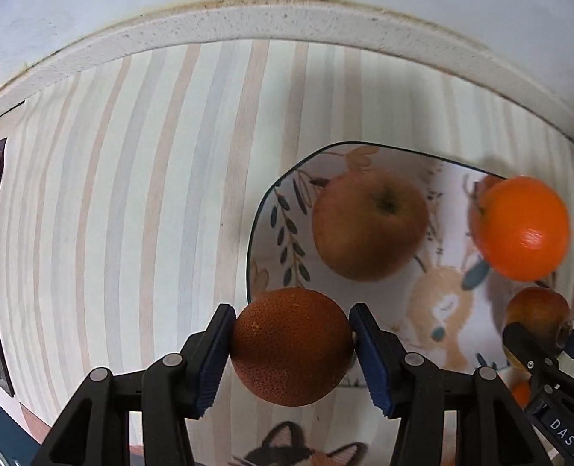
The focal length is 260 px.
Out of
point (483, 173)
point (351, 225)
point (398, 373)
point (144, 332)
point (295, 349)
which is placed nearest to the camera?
point (398, 373)

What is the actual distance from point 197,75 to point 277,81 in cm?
7.2

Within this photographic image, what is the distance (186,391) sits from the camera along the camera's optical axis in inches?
2.39

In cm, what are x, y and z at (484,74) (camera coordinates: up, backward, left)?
(16.2, -16.9, -19.7)

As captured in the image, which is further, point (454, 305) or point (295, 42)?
point (295, 42)

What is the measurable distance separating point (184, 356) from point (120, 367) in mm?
172

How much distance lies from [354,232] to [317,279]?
2.40 inches

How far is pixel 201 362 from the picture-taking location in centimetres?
7.0

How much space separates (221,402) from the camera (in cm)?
17.3

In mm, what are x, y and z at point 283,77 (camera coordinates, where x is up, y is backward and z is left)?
(128, -188, 4)

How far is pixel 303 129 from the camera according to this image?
185 millimetres

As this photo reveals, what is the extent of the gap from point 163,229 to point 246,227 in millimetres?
64

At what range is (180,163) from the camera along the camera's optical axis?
0.185 metres

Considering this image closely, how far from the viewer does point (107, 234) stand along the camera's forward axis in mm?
182

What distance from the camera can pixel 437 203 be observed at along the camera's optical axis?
17.0 cm

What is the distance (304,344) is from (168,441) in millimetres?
58

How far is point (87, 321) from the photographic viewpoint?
0.177 meters

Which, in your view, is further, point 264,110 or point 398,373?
point 264,110

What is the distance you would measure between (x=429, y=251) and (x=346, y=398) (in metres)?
0.130

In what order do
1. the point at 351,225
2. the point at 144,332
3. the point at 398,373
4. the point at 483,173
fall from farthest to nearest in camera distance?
the point at 144,332
the point at 483,173
the point at 351,225
the point at 398,373

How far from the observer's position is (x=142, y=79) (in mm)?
191

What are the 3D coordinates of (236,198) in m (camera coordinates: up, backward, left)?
(0.024, -0.182, 0.035)

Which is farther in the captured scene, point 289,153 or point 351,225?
point 289,153
